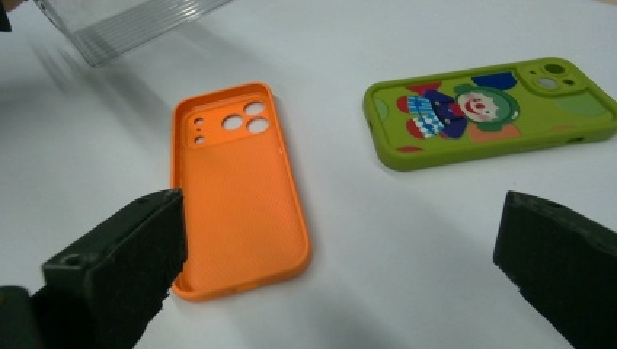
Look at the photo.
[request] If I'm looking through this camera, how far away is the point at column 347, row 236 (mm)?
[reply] 174
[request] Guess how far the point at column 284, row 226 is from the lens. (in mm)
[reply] 181
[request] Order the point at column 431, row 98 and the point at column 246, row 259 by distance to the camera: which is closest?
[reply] point at column 246, row 259
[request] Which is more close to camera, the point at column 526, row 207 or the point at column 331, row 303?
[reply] point at column 526, row 207
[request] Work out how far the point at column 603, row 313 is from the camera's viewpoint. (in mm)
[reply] 62
